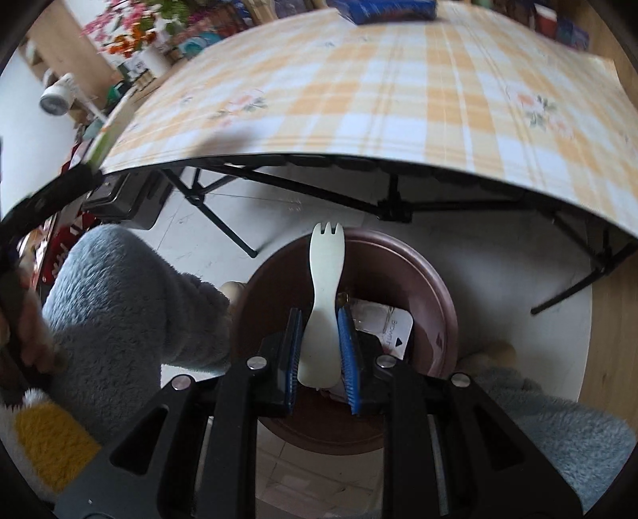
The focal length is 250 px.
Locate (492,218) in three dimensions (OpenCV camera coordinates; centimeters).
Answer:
(49.9, -10.9, 57.5)

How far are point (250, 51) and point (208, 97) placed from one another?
16.1cm

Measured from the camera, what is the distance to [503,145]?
0.359 ft

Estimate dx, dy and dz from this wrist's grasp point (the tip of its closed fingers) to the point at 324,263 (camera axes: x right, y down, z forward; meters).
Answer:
(0.002, -0.032, 0.014)

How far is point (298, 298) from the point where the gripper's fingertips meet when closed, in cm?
25.3

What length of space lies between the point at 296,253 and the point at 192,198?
0.976 feet

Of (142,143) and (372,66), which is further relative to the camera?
(142,143)

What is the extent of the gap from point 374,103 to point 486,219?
614mm

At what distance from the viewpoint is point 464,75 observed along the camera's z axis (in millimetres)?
145

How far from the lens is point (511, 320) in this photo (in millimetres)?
461

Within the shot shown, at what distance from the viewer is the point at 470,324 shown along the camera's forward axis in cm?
49.6

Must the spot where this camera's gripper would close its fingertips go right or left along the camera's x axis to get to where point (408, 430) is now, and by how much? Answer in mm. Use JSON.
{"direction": "right", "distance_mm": 22}

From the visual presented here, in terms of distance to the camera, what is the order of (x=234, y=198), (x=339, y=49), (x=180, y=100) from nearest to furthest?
(x=339, y=49) → (x=180, y=100) → (x=234, y=198)

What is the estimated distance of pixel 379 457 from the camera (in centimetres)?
43.1

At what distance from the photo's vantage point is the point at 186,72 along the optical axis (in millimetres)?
396

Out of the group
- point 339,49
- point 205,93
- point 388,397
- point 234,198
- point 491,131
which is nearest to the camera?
point 388,397

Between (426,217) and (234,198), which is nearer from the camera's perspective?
(426,217)

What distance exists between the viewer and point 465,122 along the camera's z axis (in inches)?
4.86

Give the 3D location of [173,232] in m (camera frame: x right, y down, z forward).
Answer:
(-0.610, -0.100, 0.895)

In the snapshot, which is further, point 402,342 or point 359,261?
point 402,342

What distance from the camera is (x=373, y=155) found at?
5.09 inches

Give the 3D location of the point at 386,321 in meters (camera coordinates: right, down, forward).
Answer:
(0.112, 0.109, 0.388)

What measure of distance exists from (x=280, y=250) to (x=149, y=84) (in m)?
1.348

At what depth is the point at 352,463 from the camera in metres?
0.438

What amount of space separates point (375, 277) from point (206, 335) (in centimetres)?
28.6

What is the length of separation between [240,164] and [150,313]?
0.218m

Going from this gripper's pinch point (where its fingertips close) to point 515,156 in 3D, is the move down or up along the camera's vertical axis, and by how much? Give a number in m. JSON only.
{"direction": "up", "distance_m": 0.097}
